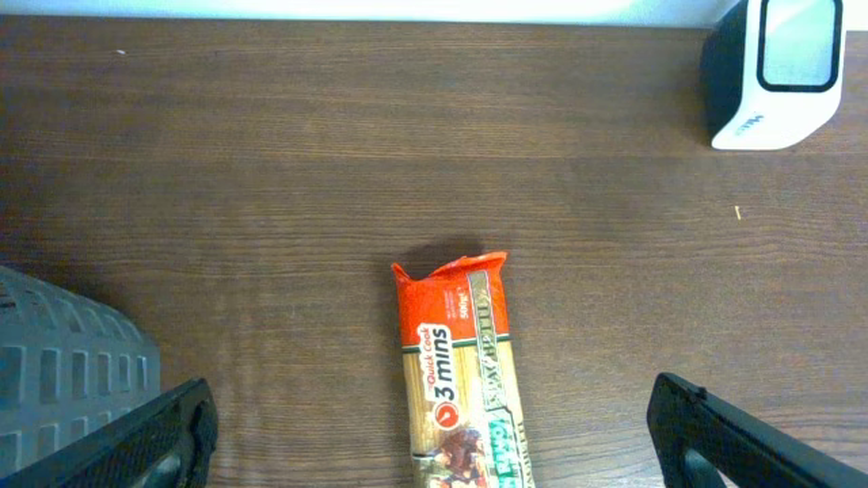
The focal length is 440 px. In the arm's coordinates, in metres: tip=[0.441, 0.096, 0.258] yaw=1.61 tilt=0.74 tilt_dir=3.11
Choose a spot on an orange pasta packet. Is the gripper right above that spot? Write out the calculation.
Orange pasta packet: at (455, 373)
Spot straight below the gripper: (414, 379)
Error right in the picture ≈ 0.029 m
Error up in the picture ≈ 0.004 m
Picture right, in the arm's axes = (cos(yaw), sin(yaw)) = (cos(1.61), sin(1.61)) = (-0.039, 0.999)
Picture up, in the arm's axes = (-sin(yaw), cos(yaw)) = (-0.999, -0.039)
Move = error right × picture right + error up × picture up = 0.029 × (-0.039, 0.999) + 0.004 × (-0.999, -0.039) = (-0.005, 0.029) m
Target = tip + move = (0.441, 0.096) + (-0.005, 0.029) = (0.436, 0.125) m
Distance to move = √((-0.005)² + 0.029²) = 0.029 m
Lined up (within 0.02 m)? 0.029 ≥ 0.02, so no
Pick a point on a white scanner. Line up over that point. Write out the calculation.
White scanner: at (771, 61)
Spot straight below the gripper: (414, 379)
Error right in the picture ≈ 0.298 m
Error up in the picture ≈ 0.261 m
Picture right, in the arm's axes = (cos(yaw), sin(yaw)) = (cos(1.61), sin(1.61)) = (-0.039, 0.999)
Picture up, in the arm's axes = (-sin(yaw), cos(yaw)) = (-0.999, -0.039)
Move = error right × picture right + error up × picture up = 0.298 × (-0.039, 0.999) + 0.261 × (-0.999, -0.039) = (-0.272, 0.288) m
Target = tip + move = (0.441, 0.096) + (-0.272, 0.288) = (0.169, 0.384) m
Distance to move = √((-0.272)² + 0.288²) = 0.396 m
Lined up before the move (within 0.02 m)? 0.396 ≥ 0.02, so no
